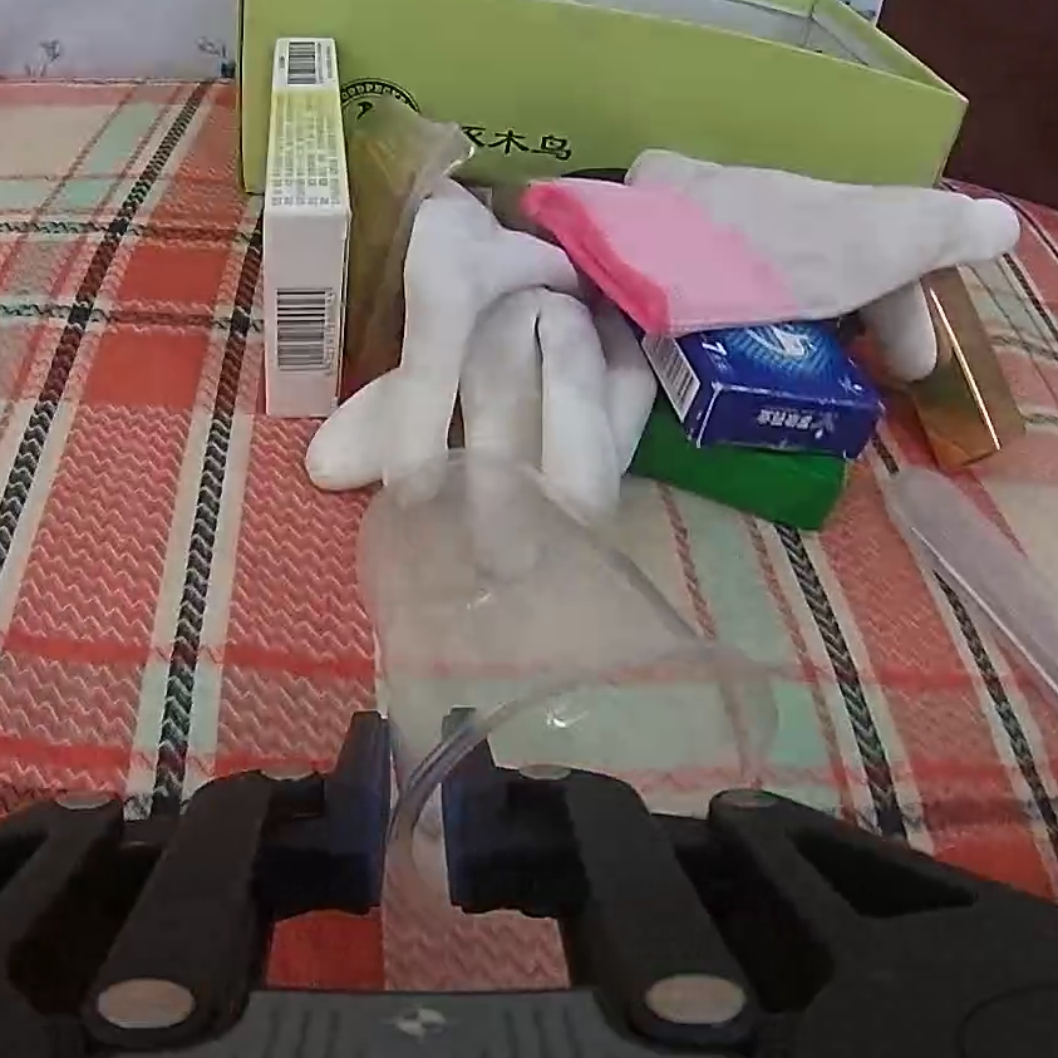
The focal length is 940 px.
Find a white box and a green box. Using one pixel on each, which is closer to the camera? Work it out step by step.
White box: at (308, 138), depth ≈ 23.4 cm
Green box: at (572, 48), depth ≈ 29.3 cm
Depths: 23.4 < 29.3
Closer: white box
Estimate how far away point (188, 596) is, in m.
0.209
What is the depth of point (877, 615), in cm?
22.6
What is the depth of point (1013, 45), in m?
0.425
